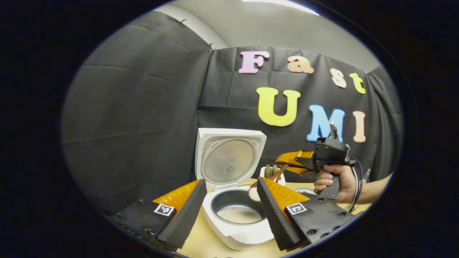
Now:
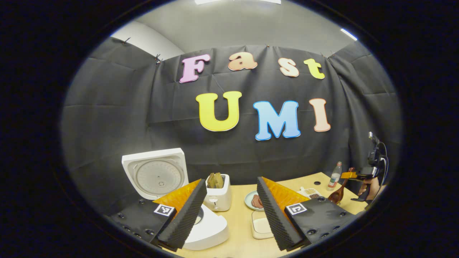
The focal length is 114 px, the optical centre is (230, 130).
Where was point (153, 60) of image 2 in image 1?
[206, 47]
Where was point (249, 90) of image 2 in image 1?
[305, 92]
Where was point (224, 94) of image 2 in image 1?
[285, 92]
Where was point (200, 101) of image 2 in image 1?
[261, 94]
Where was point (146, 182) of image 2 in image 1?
[215, 165]
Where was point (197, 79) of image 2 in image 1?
[256, 73]
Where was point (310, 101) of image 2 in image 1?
[354, 112]
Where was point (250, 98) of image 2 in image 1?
[305, 100]
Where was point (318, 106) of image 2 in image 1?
[359, 118]
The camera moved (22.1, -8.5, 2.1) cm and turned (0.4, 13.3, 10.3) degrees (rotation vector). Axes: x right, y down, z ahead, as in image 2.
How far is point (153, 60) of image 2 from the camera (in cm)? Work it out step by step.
Match in image 1: (206, 47)
Lens distortion: too large to triangulate
Depth ≈ 83.4 cm
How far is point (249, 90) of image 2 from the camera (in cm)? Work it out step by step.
Match in image 1: (305, 92)
Lens distortion: too large to triangulate
Depth ≈ 84.6 cm
